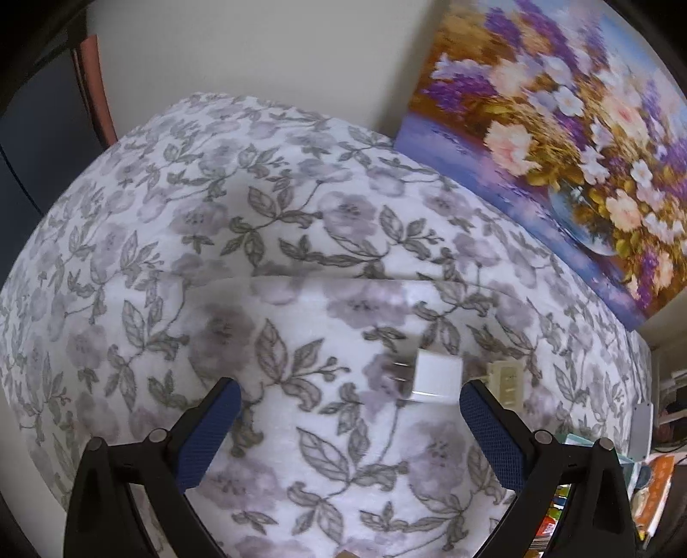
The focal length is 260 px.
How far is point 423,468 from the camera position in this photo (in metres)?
0.184

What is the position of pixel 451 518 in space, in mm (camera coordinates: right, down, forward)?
(93, 196, 165)

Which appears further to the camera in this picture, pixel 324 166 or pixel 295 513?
pixel 324 166

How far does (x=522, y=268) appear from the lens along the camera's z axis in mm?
287

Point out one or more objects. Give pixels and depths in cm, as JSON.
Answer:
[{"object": "white charger cube", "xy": [436, 377], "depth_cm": 19.2}, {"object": "floral bedspread", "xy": [275, 240], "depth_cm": 24.9}, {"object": "cream plug adapter", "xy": [509, 382], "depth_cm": 19.9}]

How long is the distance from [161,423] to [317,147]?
37.0 cm

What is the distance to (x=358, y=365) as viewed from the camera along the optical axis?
213 mm

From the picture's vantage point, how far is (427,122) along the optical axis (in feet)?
0.950

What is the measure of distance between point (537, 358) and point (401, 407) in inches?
7.02

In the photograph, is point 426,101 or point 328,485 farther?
point 426,101

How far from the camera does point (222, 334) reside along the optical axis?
20.4 centimetres

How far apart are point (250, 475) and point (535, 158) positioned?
465mm

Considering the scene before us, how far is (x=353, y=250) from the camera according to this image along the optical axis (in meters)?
0.257

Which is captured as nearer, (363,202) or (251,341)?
(251,341)

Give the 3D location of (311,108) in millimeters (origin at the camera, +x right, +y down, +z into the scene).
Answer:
(-64, -339, 368)

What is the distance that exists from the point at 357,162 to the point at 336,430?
31.3 centimetres

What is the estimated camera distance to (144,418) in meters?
0.160

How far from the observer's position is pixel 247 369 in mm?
196
